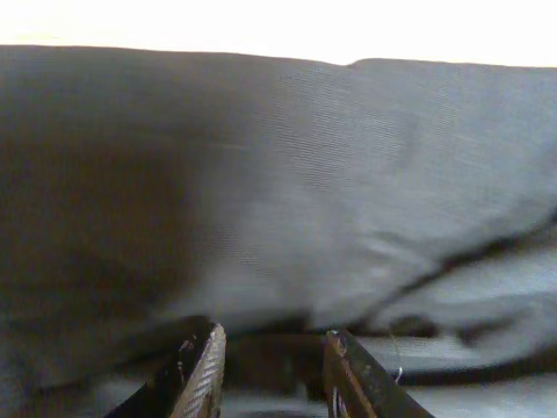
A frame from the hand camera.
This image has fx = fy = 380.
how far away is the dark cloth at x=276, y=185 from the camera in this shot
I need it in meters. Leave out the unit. 0.117
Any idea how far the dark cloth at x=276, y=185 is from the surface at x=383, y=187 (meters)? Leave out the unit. 0.037
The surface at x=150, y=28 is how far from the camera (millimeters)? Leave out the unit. 104
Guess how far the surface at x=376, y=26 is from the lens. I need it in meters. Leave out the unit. 0.119
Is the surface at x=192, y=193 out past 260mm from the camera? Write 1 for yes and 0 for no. 0
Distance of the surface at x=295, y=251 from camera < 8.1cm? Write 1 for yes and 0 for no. 0
